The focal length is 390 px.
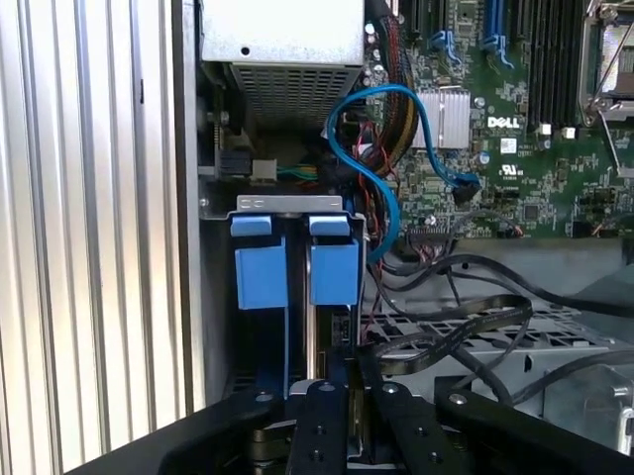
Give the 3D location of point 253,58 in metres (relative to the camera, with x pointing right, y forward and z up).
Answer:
(-0.024, 0.147, 0.069)

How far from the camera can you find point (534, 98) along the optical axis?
30.1cm

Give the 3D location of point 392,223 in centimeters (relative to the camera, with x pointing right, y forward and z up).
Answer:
(4.0, 20.4, 1.0)

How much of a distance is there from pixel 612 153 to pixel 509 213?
0.298 ft

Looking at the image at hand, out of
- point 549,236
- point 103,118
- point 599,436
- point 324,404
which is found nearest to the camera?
point 324,404

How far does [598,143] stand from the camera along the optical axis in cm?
31.5

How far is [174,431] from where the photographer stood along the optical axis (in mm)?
90

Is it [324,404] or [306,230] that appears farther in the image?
[306,230]

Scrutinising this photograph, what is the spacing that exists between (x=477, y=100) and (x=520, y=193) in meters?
0.08

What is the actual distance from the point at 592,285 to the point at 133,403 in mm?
362

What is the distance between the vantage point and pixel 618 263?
339 mm

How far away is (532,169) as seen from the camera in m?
0.31

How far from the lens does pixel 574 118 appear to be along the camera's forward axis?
12.01 inches

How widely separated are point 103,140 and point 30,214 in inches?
3.08

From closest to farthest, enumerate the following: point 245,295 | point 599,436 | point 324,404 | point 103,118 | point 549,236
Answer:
point 324,404
point 245,295
point 599,436
point 103,118
point 549,236

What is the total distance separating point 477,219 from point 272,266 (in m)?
0.21

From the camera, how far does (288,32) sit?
147 mm

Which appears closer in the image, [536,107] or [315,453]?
[315,453]

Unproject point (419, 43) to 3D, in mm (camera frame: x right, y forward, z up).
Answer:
(77, 291, 150)

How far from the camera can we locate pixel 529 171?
31.2 centimetres

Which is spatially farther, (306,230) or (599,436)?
(599,436)

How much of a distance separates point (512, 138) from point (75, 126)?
1.096 feet

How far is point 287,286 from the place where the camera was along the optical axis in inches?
6.75
